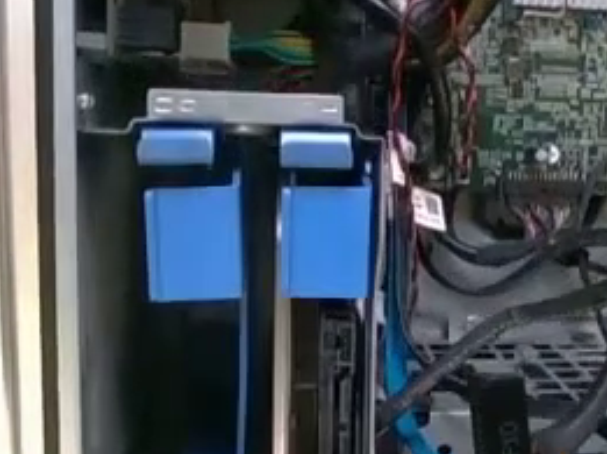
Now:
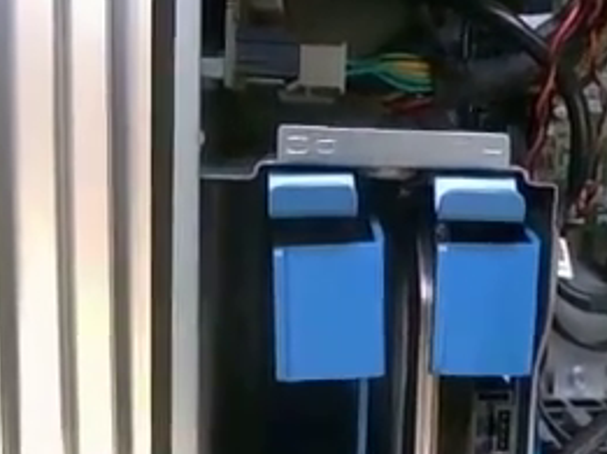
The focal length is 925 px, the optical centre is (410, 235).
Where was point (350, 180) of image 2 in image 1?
[209, 134]
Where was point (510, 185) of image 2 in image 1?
[344, 138]
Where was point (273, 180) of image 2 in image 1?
[144, 134]
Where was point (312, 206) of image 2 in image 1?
[175, 155]
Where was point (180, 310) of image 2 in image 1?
[63, 238]
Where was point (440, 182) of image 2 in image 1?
[285, 136]
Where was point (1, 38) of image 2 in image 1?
out of view
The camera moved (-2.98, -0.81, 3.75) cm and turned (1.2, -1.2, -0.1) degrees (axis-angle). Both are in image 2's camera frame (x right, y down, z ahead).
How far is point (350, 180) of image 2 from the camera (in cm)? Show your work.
In image 1: (209, 134)
Lens distortion: small
Corrected for the turn = (209, 134) rotated by (-1.2, 1.2, 0.1) degrees = (230, 154)
Disparity in x = 230 - 350 = -120 px
Pixels from centre = 230 - 410 = -180 px
Depth = (focal length * move right - pixels from centre * move ahead) / disparity = (925 * (-2.98) - (-180) * 3.75) / (-120) = (-2756.5 - (-675)) / (-120) = -2081.5 / (-120) = 17.3 cm
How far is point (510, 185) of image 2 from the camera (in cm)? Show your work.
In image 1: (344, 138)
Lens distortion: small
Corrected for the turn = (344, 138) rotated by (-1.2, 1.2, 0.1) degrees = (364, 158)
Disparity in x = 364 - 510 = -146 px
Pixels from centre = 364 - 410 = -46 px
Depth = (focal length * move right - pixels from centre * move ahead) / disparity = (925 * (-2.98) - (-46) * 3.75) / (-146) = (-2756.5 - (-172.5)) / (-146) = -2584 / (-146) = 17.7 cm
